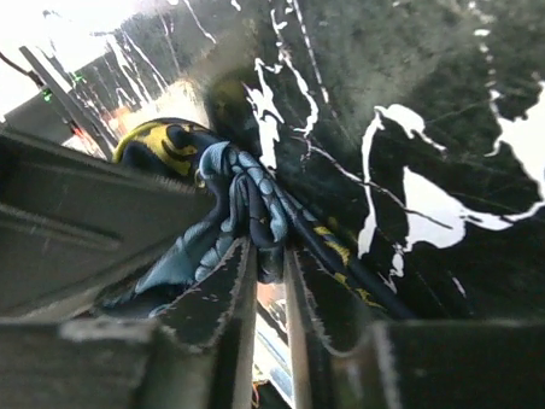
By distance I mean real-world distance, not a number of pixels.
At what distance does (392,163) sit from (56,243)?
0.343 ft

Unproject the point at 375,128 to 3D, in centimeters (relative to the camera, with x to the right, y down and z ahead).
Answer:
(1.7, -1.3, 7.9)

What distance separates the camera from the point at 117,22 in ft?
0.540

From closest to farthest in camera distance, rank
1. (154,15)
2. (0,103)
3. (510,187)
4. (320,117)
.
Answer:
1. (510,187)
2. (320,117)
3. (154,15)
4. (0,103)

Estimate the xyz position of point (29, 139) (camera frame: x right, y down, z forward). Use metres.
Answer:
(-0.075, -0.020, 0.145)

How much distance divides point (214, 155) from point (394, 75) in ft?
0.274

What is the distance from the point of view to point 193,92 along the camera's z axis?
0.481ft

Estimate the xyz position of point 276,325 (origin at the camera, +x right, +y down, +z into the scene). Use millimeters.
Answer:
(3, 83, 333)

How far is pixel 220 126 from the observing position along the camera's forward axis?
147 mm

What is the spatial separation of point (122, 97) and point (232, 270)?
17.6 cm

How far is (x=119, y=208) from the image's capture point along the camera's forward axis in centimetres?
14.4

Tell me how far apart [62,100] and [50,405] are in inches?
21.45

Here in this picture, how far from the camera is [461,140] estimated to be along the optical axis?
6.4 cm

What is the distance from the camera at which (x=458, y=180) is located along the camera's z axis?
7.0cm

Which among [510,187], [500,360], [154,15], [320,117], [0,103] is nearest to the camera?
[500,360]

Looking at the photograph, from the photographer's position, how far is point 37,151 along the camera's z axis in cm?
14.6

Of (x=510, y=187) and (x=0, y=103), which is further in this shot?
(x=0, y=103)

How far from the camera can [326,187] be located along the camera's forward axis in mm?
112

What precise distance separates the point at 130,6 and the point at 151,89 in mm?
50

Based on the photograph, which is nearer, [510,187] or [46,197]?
[510,187]

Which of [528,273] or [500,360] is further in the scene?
[528,273]

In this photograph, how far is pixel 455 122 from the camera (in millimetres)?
62

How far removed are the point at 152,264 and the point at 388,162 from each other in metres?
0.082
